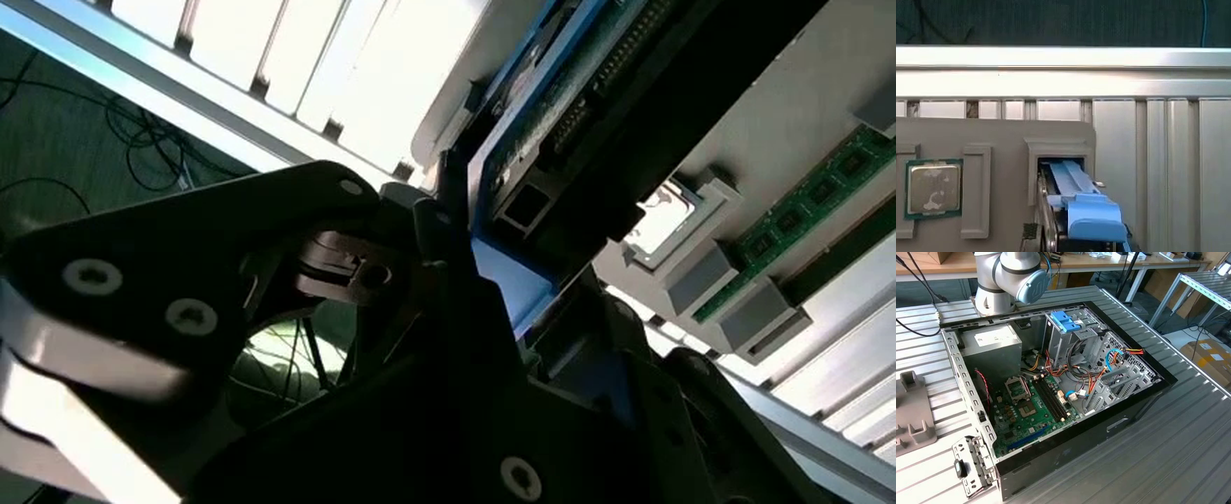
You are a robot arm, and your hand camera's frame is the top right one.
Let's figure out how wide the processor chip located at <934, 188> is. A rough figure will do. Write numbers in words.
three centimetres
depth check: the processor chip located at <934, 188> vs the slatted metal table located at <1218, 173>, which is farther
the slatted metal table
